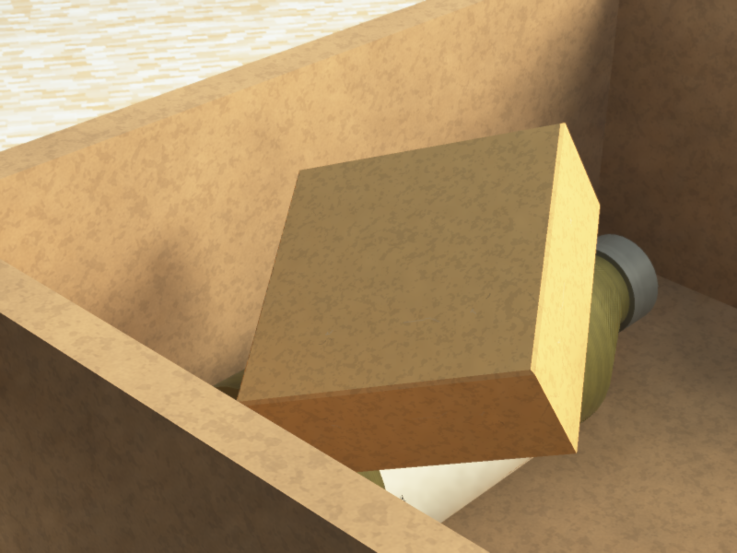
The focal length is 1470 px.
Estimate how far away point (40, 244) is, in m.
0.36
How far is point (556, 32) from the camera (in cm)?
49.0
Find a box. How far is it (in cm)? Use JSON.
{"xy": [432, 305], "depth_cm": 32.2}
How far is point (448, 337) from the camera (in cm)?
31.4
